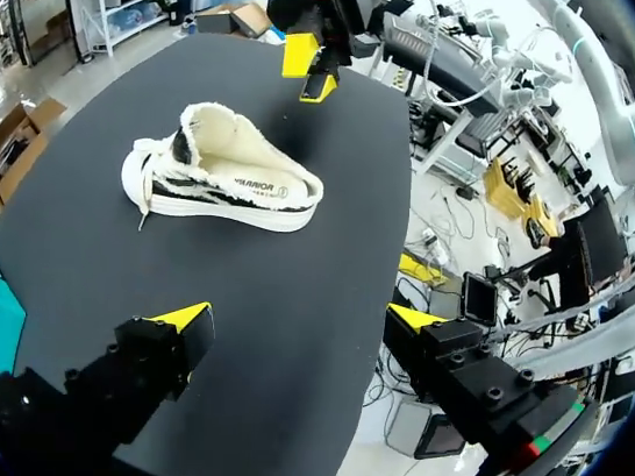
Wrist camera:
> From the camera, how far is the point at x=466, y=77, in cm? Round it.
Somewhere near 96 cm.
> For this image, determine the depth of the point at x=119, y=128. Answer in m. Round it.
Roughly 0.29 m from the viewpoint.
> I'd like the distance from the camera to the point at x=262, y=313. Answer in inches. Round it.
Maybe 10 in.
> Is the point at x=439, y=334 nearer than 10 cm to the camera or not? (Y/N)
Y
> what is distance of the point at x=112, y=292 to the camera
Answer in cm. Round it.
Maybe 21 cm.
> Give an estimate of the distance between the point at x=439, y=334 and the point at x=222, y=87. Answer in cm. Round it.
Close to 51 cm.
